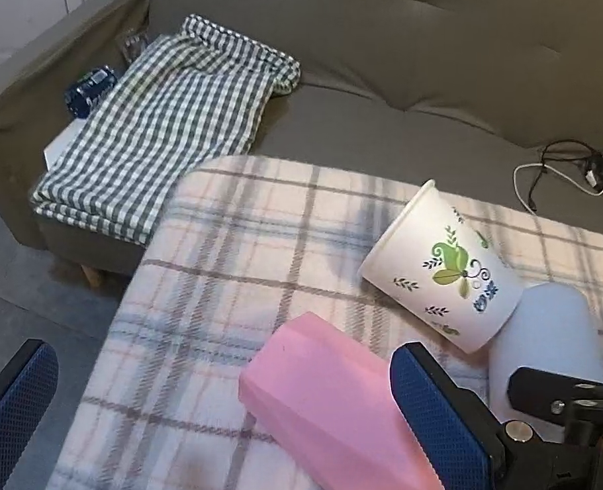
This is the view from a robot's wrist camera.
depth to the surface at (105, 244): 22 inches
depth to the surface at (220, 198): 11 inches
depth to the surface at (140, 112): 24 inches
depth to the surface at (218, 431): 7 inches
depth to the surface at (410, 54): 29 inches
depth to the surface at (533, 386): 6 inches
